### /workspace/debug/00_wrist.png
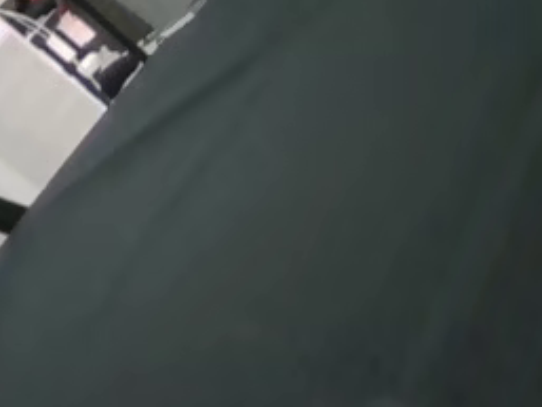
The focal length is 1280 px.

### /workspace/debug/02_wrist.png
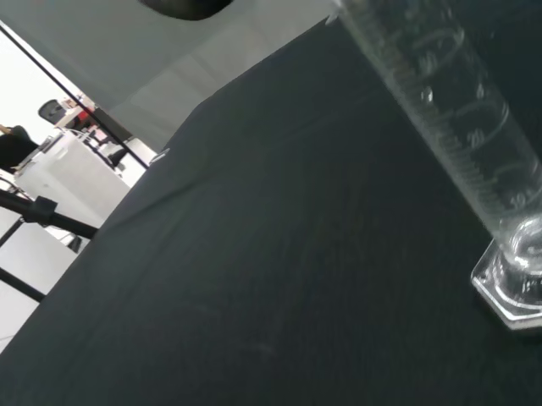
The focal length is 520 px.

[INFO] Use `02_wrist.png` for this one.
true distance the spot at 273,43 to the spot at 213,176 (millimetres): 1388
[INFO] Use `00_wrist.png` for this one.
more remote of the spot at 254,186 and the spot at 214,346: spot at 254,186
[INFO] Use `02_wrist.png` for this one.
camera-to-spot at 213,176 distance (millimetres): 587
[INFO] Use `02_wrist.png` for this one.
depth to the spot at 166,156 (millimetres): 827
